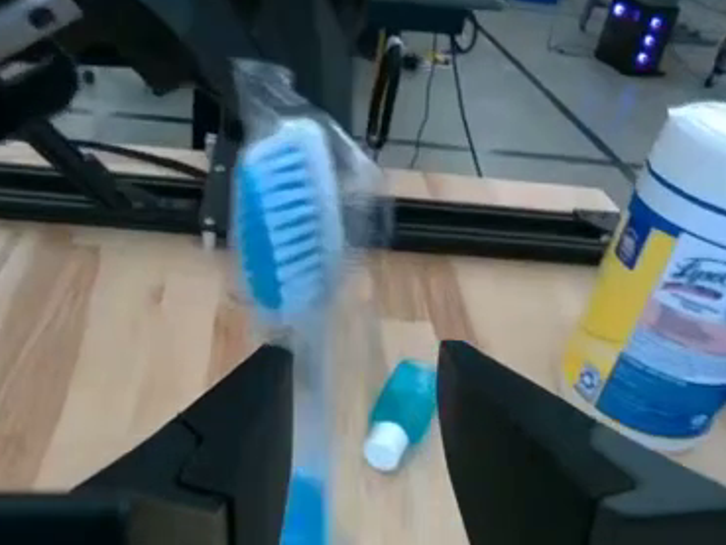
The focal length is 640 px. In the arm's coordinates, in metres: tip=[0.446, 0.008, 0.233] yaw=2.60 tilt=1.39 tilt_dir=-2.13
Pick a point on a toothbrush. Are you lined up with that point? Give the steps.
Toothbrush: pixel (290, 231)
Spot straight below the gripper: below the image
Gap right in the image: about -0.015 m
Gap up in the image: about 0.006 m
Image right, in the arm's axes = (cos(yaw), sin(yaw)) = (cos(2.60), sin(2.60)) = (-0.857, 0.516)
Image up, in the arm's axes = (-sin(yaw), cos(yaw)) = (-0.516, -0.857)
Move = gap right * image right + gap up * image up = -0.015 * (-0.857, 0.516) + 0.006 * (-0.516, -0.857) = (0.010, -0.013) m
Target = tip + move = (0.446, 0.008) + (0.010, -0.013) = (0.456, -0.005) m
Distance to move = sqrt(0.010^2 + (-0.013)^2) = 0.016 m
Lined up (within 0.02 m)? 0.016 < 0.02, so yes
